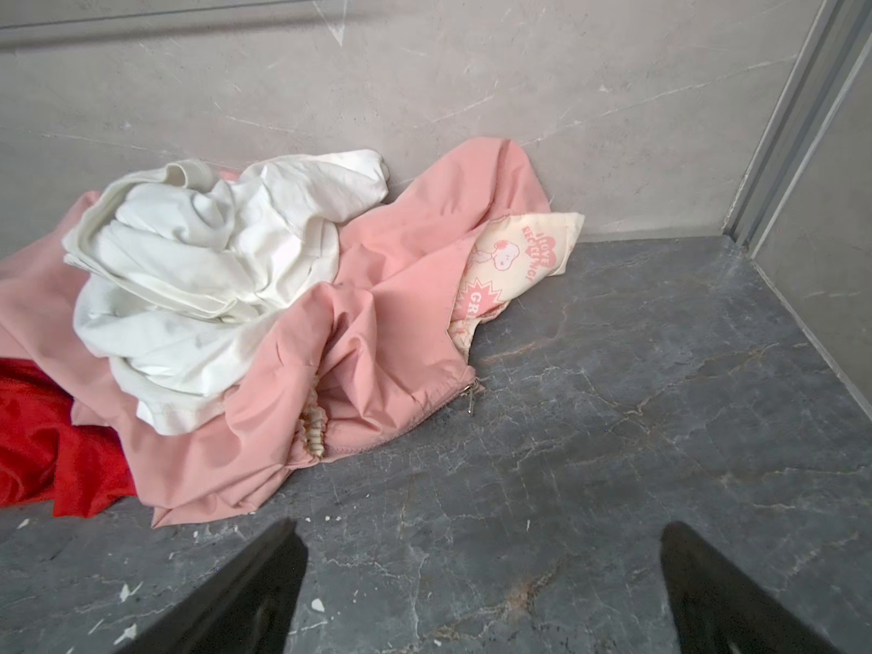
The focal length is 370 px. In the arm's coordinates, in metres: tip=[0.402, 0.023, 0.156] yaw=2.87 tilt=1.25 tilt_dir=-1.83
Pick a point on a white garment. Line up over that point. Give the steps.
White garment: at (200, 253)
Where the gripper would land: (493, 632)
Error right in the image ≈ -0.203 m
Error up in the image ≈ 0.193 m
Image right, in the arm's axes = (cos(yaw), sin(yaw)) = (cos(2.87), sin(2.87)) = (-0.963, 0.268)
Image up, in the arm's axes = (-sin(yaw), cos(yaw)) = (-0.268, -0.963)
Move = error right · image right + error up · image up = -0.203 · (-0.963, 0.268) + 0.193 · (-0.268, -0.963) = (0.144, -0.240) m
Target = tip + move = (0.402, 0.023) + (0.144, -0.240) = (0.546, -0.217) m
Length of the move = √(0.144² + (-0.240)²) = 0.280 m
Lined up before moving (within 0.02 m)? 0.280 ≥ 0.02, so no
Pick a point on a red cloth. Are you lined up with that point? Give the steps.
Red cloth: at (69, 450)
Where the gripper would land: (493, 632)
Error right in the image ≈ -0.292 m
Error up in the image ≈ 0.093 m
Image right, in the arm's axes = (cos(yaw), sin(yaw)) = (cos(2.87), sin(2.87)) = (-0.963, 0.268)
Image up, in the arm's axes = (-sin(yaw), cos(yaw)) = (-0.268, -0.963)
Move = error right · image right + error up · image up = -0.292 · (-0.963, 0.268) + 0.093 · (-0.268, -0.963) = (0.256, -0.168) m
Target = tip + move = (0.402, 0.023) + (0.256, -0.168) = (0.658, -0.145) m
Length of the move = √(0.256² + (-0.168)²) = 0.306 m
Lined up (within 0.02 m)? 0.306 ≥ 0.02, so no
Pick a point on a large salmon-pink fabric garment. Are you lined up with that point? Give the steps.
Large salmon-pink fabric garment: at (359, 341)
Where the gripper would land: (493, 632)
Error right in the image ≈ -0.089 m
Error up in the image ≈ 0.144 m
Image right, in the arm's axes = (cos(yaw), sin(yaw)) = (cos(2.87), sin(2.87)) = (-0.963, 0.268)
Image up, in the arm's axes = (-sin(yaw), cos(yaw)) = (-0.268, -0.963)
Move = error right · image right + error up · image up = -0.089 · (-0.963, 0.268) + 0.144 · (-0.268, -0.963) = (0.047, -0.163) m
Target = tip + move = (0.402, 0.023) + (0.047, -0.163) = (0.449, -0.140) m
Length of the move = √(0.047² + (-0.163)²) = 0.170 m
Lined up (within 0.02 m)? 0.170 ≥ 0.02, so no
